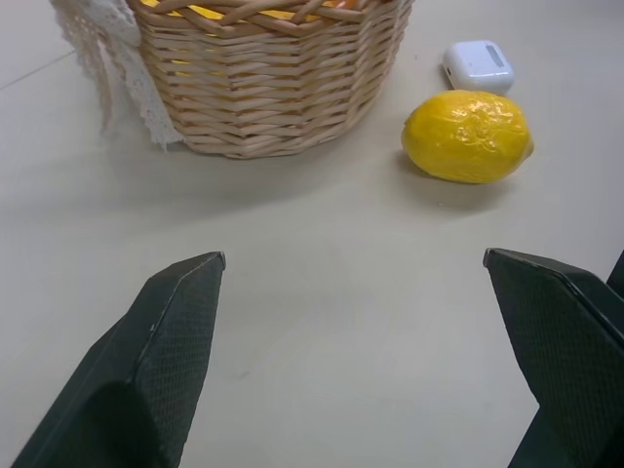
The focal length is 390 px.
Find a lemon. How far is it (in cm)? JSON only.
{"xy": [464, 136], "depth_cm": 21.3}
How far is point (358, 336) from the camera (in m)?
0.199
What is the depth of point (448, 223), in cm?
23.8
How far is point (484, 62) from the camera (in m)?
0.293
